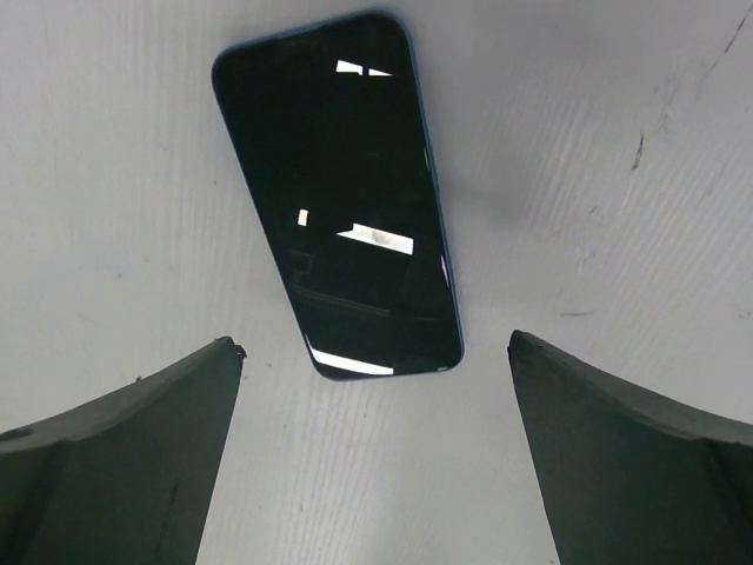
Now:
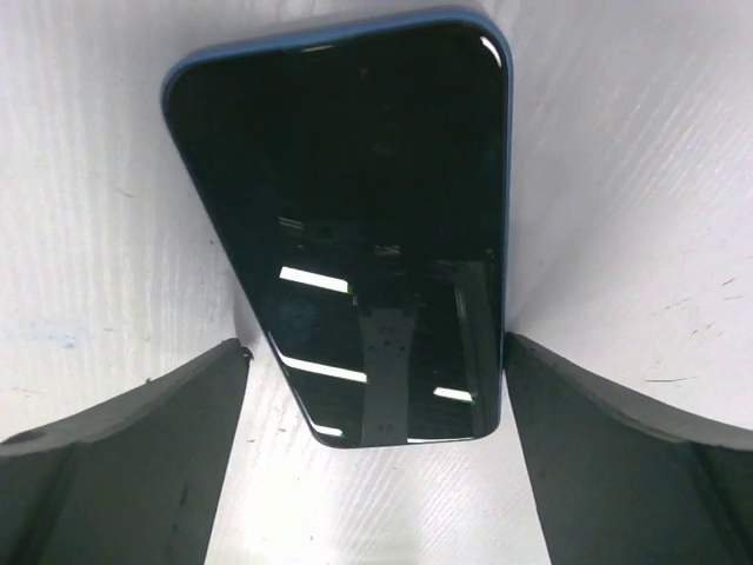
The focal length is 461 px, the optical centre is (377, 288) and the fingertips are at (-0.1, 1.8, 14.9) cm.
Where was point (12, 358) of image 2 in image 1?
[80, 288]
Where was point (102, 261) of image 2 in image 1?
[146, 201]
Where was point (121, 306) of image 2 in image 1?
[156, 238]
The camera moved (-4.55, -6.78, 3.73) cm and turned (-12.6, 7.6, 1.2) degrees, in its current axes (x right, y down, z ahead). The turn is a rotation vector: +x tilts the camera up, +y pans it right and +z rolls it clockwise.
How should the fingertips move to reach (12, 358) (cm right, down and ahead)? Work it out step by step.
Same point in image 1: (80, 288)
Lens distortion: small
Corrected for the turn = (80, 288) rotated by (12.6, -7.6, -1.2) degrees = (-25, 187)
Shift in y = 187 - 358 = -171 px
Pixels from centre = 187 - 288 = -101 px
Depth = (focal length * move down - pixels from centre * move ahead) / shift = (461 * (-6.78) - (-101) * 3.73) / (-171) = (-3125.58 - (-376.73)) / (-171) = -2748.85 / (-171) = 16.1 cm
Right of the camera: about -13.0 cm
Down from the camera: about 2.5 cm
Offset = (right, down, depth) - fingertips = (-13.0, 2.5, 16.1) - (-0.1, 1.8, 14.9) = (-12.9, 0.7, 1.2) cm
Between the fingers? no
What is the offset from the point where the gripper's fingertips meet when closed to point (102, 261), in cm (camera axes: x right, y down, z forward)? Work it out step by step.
Same point in image 1: (146, 201)
Lens distortion: small
Corrected for the turn = (146, 201) rotated by (12.6, -7.6, -1.2) degrees = (39, 83)
Shift in y = 83 - 261 = -178 px
Pixels from centre = 83 - 288 = -205 px
Depth = (focal length * move down - pixels from centre * move ahead) / shift = (461 * (-6.78) - (-205) * 3.73) / (-178) = (-3125.58 - (-764.65)) / (-178) = -2360.93 / (-178) = 13.3 cm
Right of the camera = (x - centre x) * depth / focal length = (102 - 377) * 13.3 / 461 = -7.9 cm
Down from the camera = (y - centre y) * depth / focal length = (261 - 288) * 13.3 / 461 = -0.8 cm
Offset = (right, down, depth) - fingertips = (-7.9, -0.8, 13.3) - (-0.1, 1.8, 14.9) = (-7.8, -2.6, -1.6) cm
Between the fingers? no
